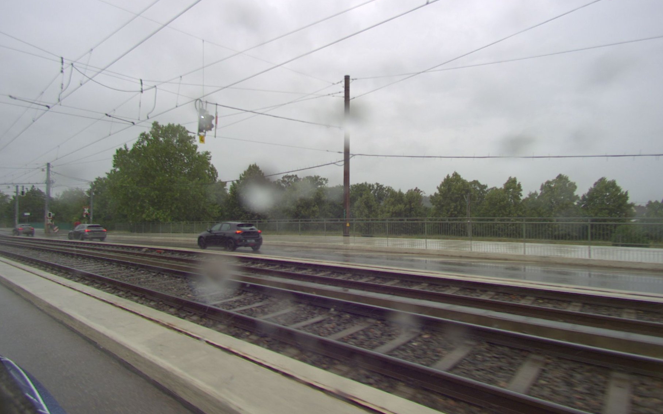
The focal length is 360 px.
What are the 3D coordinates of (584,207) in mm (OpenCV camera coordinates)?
(46518, -15, 68435)

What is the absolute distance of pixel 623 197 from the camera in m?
65.2

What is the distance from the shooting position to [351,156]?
1014 inches

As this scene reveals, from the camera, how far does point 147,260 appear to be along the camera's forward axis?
42.6ft

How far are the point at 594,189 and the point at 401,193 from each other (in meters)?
37.0

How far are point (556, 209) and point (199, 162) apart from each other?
196 feet

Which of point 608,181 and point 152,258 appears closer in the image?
point 152,258

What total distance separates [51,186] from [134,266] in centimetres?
5781

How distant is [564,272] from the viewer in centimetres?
1306

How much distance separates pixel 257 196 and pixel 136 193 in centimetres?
2281

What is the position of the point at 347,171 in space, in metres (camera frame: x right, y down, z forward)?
(1.10, -2.44, 25.80)

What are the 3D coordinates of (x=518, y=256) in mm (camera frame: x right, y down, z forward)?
(7120, 1850, 14046)

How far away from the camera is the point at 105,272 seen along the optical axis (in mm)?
10132

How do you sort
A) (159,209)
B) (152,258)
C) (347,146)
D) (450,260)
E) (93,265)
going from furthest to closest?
(159,209) > (347,146) > (450,260) > (152,258) > (93,265)

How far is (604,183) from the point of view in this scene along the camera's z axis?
67.9m

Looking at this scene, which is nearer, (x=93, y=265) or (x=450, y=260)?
(x=93, y=265)

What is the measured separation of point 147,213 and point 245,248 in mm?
32864

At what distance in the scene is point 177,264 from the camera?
11.7 meters

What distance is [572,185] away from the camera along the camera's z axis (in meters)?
65.2

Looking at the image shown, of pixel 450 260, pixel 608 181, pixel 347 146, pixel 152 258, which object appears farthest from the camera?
pixel 608 181

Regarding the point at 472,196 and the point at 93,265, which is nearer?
the point at 93,265

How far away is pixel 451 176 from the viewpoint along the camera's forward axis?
66953mm

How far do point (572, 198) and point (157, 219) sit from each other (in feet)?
218
